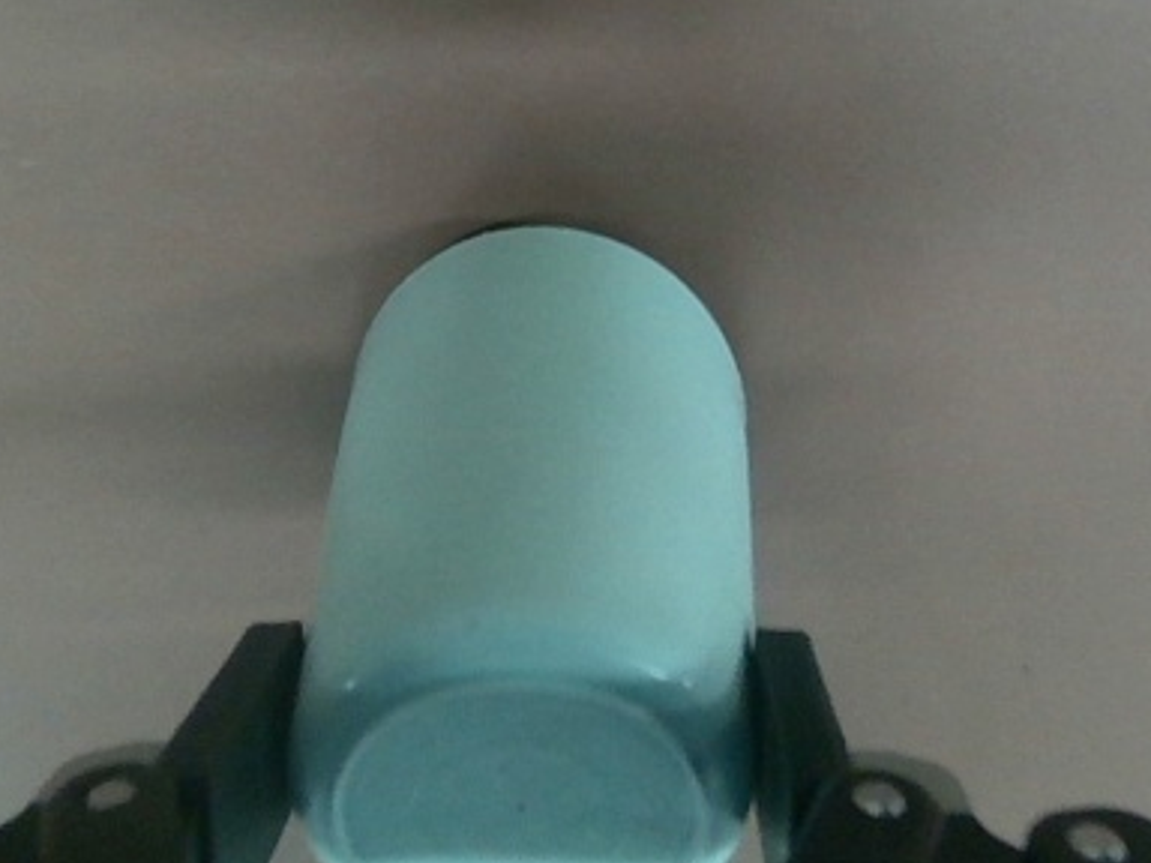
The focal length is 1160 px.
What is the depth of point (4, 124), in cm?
19.3
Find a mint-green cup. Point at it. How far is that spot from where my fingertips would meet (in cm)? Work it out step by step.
Where the fingertips would meet: at (536, 687), depth ≈ 16.4 cm
Mint-green cup: at (523, 741), depth ≈ 12.8 cm
Forward = object depth − fingertip depth = 12.8 − 16.4 = -3.6 cm
Right of the fingertips ≈ 0.1 cm
Down from the fingertips ≈ -0.7 cm
Total distance = √(forward² + right² + down²) = √((-3.6)² + 0.1² + (-0.7)²) = 3.7 cm
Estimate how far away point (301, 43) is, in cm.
18.8
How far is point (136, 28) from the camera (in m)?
0.186
